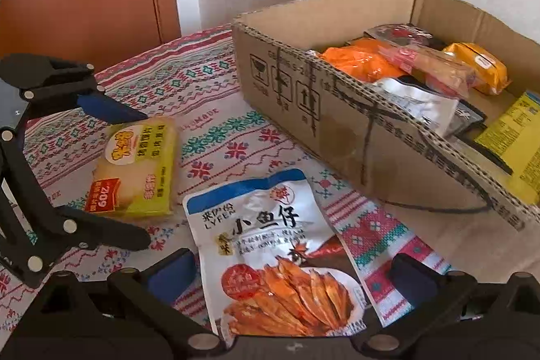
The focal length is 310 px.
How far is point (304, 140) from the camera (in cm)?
19.9
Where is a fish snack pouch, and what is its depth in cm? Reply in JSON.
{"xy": [278, 274], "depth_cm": 14.3}
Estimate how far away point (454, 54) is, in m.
0.248
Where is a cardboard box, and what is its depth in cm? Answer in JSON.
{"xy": [439, 193], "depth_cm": 12.5}
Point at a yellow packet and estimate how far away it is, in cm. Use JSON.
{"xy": [132, 174], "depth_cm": 16.3}
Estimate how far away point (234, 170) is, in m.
0.195
